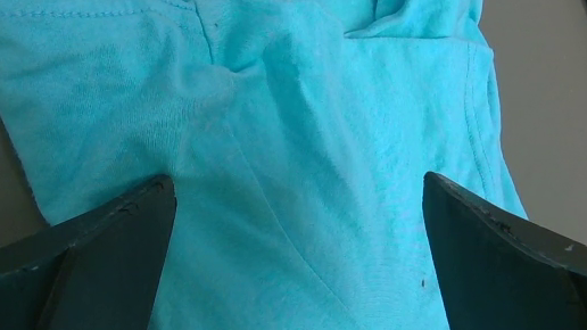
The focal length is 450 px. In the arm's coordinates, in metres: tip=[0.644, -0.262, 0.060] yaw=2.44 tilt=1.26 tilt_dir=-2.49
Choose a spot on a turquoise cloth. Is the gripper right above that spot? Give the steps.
Turquoise cloth: pixel (298, 116)
Spot straight below the gripper: (267, 193)
Gap right in the image ≈ 0.010 m
Gap up in the image ≈ 0.030 m
Image right, in the arm's axes = (cos(yaw), sin(yaw)) = (cos(2.44), sin(2.44)) = (-0.764, 0.645)
Image up, in the arm's axes = (-sin(yaw), cos(yaw)) = (-0.645, -0.764)
Move = gap right × image right + gap up × image up = 0.010 × (-0.764, 0.645) + 0.030 × (-0.645, -0.764) = (-0.027, -0.016) m
New position = tip + move = (0.644, -0.262) + (-0.027, -0.016) = (0.617, -0.278) m
Distance to move = √((-0.027)² + (-0.016)²) = 0.031 m
Lined up (within 0.02 m)? 0.031 ≥ 0.02, so no
